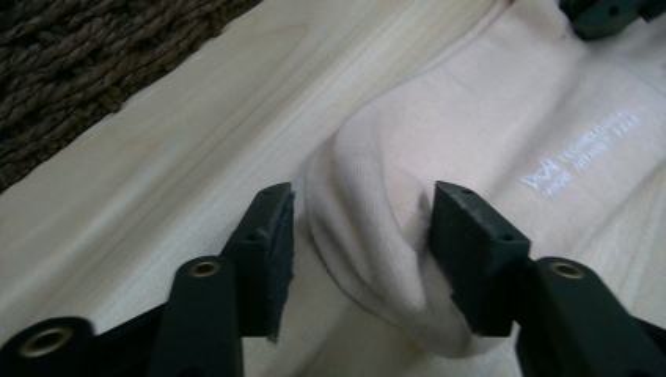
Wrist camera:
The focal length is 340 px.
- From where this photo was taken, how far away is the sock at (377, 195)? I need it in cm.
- Its depth is about 9.1 cm.
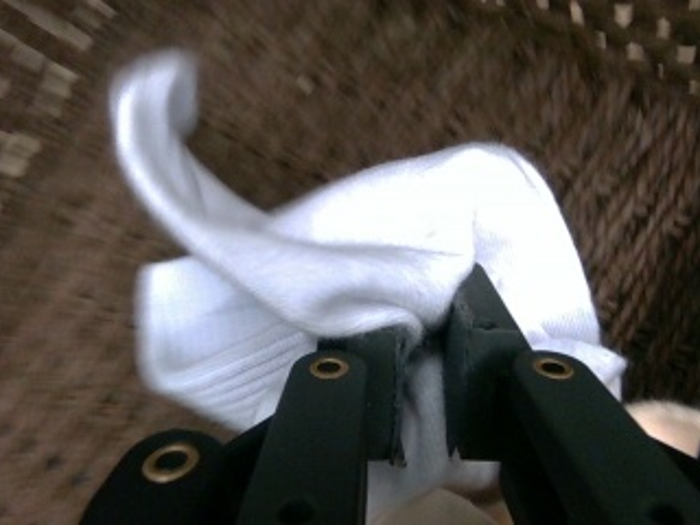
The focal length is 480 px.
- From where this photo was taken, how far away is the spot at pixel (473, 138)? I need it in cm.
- Its depth is about 14.3 cm.
